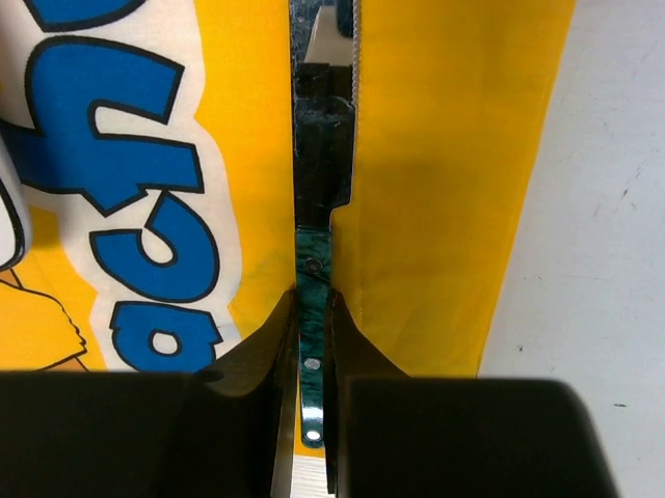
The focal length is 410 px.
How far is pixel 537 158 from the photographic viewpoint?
0.112 meters

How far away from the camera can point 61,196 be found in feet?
0.447

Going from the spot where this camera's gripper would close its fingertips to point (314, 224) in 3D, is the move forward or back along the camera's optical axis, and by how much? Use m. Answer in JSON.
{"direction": "back", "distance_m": 0.026}

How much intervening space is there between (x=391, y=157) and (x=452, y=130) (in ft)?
0.059

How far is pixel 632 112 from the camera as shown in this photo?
0.103 m

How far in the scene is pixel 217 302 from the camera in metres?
0.155

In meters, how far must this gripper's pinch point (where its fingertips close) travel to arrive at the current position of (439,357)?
0.053

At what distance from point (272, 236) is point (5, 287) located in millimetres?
120

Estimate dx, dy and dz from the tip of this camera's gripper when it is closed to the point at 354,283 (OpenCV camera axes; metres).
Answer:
(0.014, -0.007, -0.007)

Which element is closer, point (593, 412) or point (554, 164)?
point (554, 164)

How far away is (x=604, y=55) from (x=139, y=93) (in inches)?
4.77

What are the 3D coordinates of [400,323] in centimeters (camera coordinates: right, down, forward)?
(2.5, 2.5, 15.0)

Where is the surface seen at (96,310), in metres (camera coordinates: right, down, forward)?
(-0.097, 0.023, 0.165)

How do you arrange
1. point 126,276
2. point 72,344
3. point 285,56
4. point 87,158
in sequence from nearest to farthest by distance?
point 285,56
point 87,158
point 126,276
point 72,344

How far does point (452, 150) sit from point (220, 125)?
0.066 metres

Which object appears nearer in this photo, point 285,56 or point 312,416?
point 285,56

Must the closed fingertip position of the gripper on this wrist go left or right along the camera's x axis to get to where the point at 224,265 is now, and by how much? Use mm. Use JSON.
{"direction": "left", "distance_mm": 32}

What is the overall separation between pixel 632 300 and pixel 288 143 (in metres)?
0.123

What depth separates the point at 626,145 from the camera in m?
0.107

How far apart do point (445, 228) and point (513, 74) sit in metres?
0.046

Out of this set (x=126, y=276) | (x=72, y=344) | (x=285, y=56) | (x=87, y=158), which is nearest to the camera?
(x=285, y=56)

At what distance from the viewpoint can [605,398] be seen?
0.525 ft

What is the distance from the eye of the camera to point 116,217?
13.8cm

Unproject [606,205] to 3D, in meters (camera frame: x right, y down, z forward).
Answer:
(0.079, -0.014, 0.117)

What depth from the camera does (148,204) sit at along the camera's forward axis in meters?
0.134

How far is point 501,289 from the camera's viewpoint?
0.450ft

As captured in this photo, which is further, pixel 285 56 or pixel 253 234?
pixel 253 234
